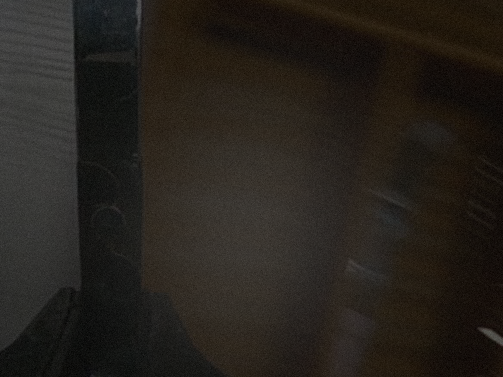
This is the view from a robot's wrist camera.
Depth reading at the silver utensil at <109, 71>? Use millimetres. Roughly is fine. Approximately 109 mm.
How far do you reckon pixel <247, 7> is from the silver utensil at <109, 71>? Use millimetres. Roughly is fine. Around 182 mm, point to point.
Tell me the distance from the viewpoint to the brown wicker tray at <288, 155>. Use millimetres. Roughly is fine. I'd estimate 333 mm.
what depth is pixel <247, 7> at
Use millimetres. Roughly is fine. Approximately 281 mm.
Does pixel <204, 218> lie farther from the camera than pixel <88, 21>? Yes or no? Yes
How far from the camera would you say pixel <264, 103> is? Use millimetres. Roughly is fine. Its depth is about 328 mm.
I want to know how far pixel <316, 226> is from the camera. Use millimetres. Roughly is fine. Maybe 336 mm.
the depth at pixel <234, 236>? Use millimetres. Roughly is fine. About 325 mm from the camera.
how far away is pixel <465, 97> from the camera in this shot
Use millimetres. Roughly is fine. 352 mm or so.
